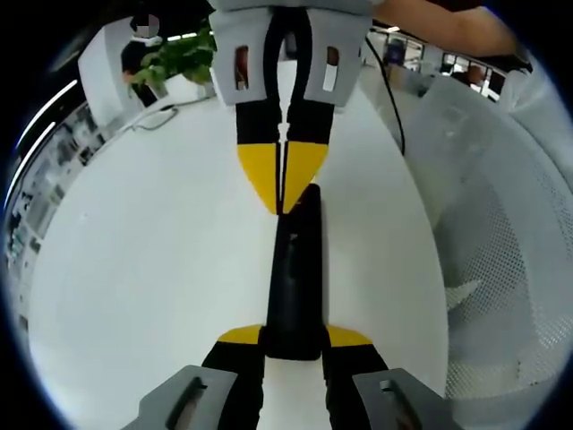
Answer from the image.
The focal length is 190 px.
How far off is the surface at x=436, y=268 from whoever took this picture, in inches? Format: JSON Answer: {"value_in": 5.5}
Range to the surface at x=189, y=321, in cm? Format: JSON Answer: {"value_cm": 12.7}
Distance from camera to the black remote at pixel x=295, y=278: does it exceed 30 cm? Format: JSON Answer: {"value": false}
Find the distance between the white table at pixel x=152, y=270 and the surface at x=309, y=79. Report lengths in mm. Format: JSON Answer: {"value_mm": 209}
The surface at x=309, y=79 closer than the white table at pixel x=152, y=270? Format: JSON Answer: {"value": true}
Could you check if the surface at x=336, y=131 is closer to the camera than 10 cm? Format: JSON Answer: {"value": false}
